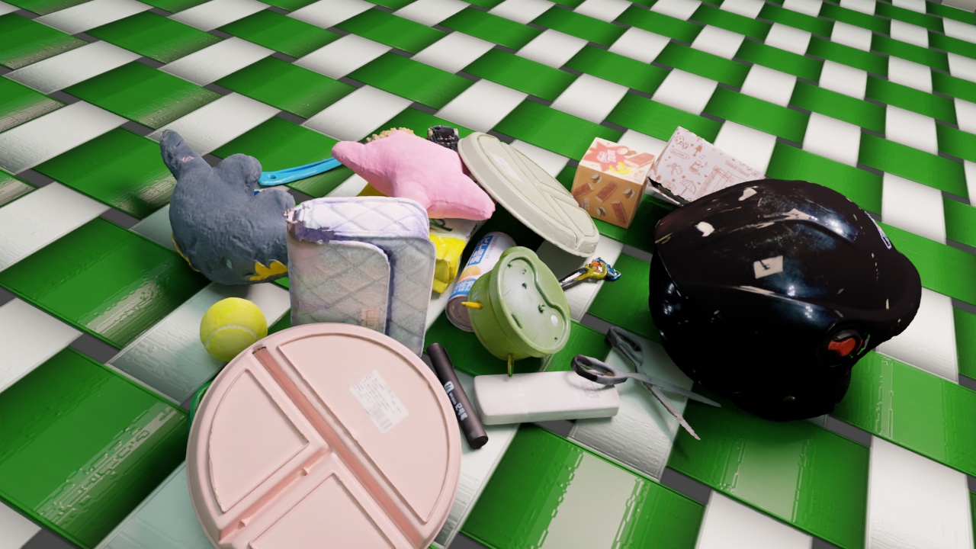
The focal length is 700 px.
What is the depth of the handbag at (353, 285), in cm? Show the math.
Endpoints: (413, 200), (414, 353)
True span ~ 14.8 cm
Span in the image = sqrt((414 - 413)**2 + (353 - 200)**2) = 153 px
Depth = focal length * true span / span in the image = 700 * 14.8 / 153 = 67.7 cm
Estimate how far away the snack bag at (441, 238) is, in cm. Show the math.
Endpoints: (357, 193), (472, 234)
True span ~ 15.6 cm
Span in the image = sqrt((472 - 357)**2 + (234 - 193)**2) = 122 px
Depth = focal length * true span / span in the image = 700 * 15.6 / 122 = 89.5 cm
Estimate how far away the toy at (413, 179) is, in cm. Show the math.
Endpoints: (339, 141), (490, 217)
True span ~ 20.3 cm
Span in the image = sqrt((490 - 339)**2 + (217 - 141)**2) = 169 px
Depth = focal length * true span / span in the image = 700 * 20.3 / 169 = 84.1 cm
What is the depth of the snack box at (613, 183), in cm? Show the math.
Endpoints: (622, 144), (597, 219)
True span ~ 11.4 cm
Span in the image = sqrt((622 - 597)**2 + (219 - 144)**2) = 79 px
Depth = focal length * true span / span in the image = 700 * 11.4 / 79 = 101.0 cm
